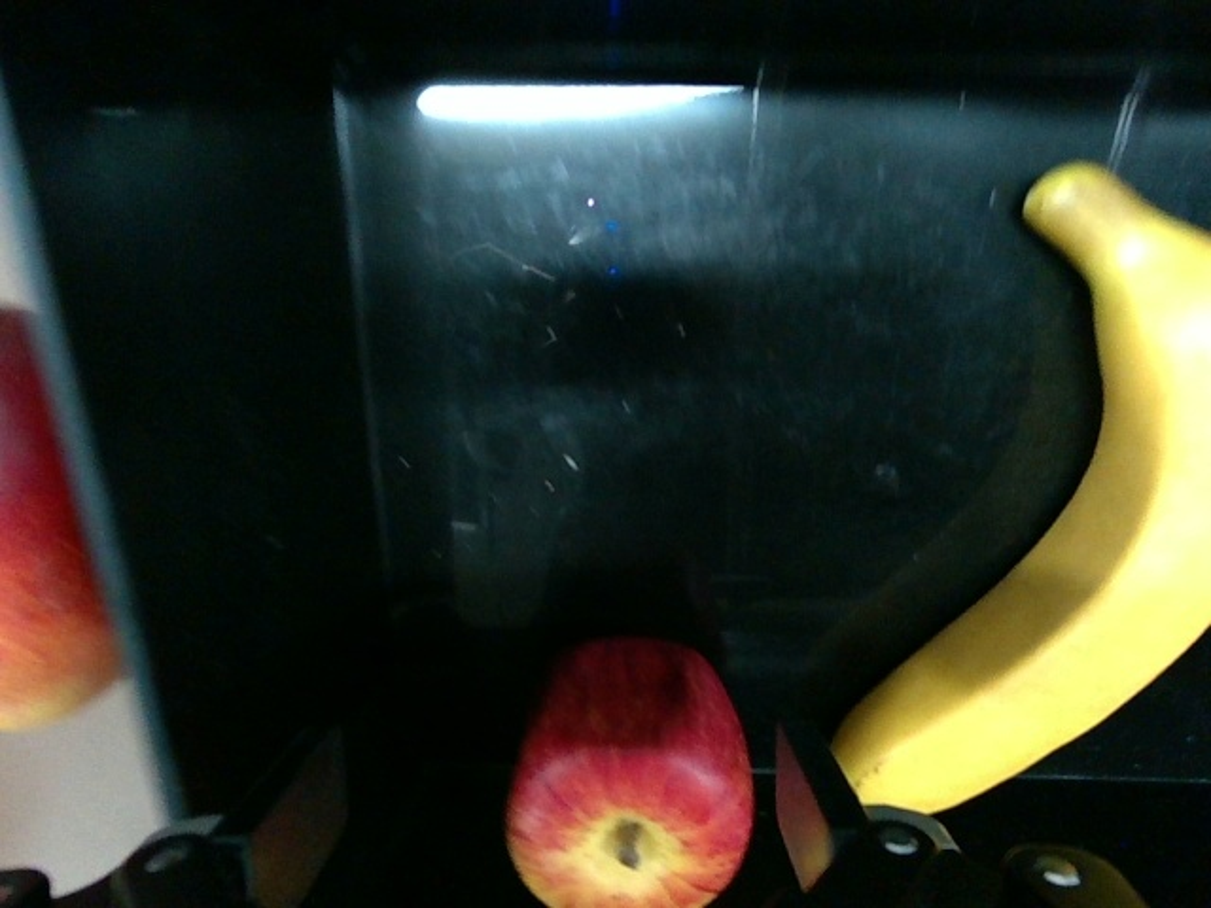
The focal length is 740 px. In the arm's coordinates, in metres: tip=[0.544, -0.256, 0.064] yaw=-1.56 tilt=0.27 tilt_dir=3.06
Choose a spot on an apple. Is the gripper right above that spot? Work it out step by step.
Apple: at (627, 797)
Going straight down, the gripper lands at: (582, 586)
Offset right in the image ~ 0.013 m
Offset up in the image ~ -0.023 m
Image right, in the arm's axes = (cos(yaw), sin(yaw)) = (cos(-1.56), sin(-1.56)) = (0.011, -1.000)
Image up, in the arm's axes = (-sin(yaw), cos(yaw)) = (1.000, 0.011)
Move = offset right * image right + offset up * image up = 0.013 * (0.011, -1.000) + (-0.023) * (1.000, 0.011) = (-0.023, -0.013) m
New position = tip + move = (0.544, -0.256) + (-0.023, -0.013) = (0.521, -0.269) m
Distance to move = sqrt((-0.023)**2 + (-0.013)**2) = 0.026 m
Lined up (within 0.02 m)? 0.026 >= 0.02, so no
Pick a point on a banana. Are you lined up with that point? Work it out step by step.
Banana: at (1060, 608)
Going straight down, the gripper lands at: (582, 586)
Offset right in the image ~ 0.131 m
Offset up in the image ~ 0.007 m (measured in the arm's xy plane; from this camera angle, the point appears below the landing spot)
Image right, in the arm's axes = (cos(yaw), sin(yaw)) = (cos(-1.56), sin(-1.56)) = (0.011, -1.000)
Image up, in the arm's axes = (-sin(yaw), cos(yaw)) = (1.000, 0.011)
Move = offset right * image right + offset up * image up = 0.131 * (0.011, -1.000) + 0.007 * (1.000, 0.011) = (0.008, -0.131) m
New position = tip + move = (0.544, -0.256) + (0.008, -0.131) = (0.552, -0.387) m
Distance to move = sqrt(0.008**2 + (-0.131)**2) = 0.131 m
Lined up (within 0.02 m)? 0.131 >= 0.02, so no
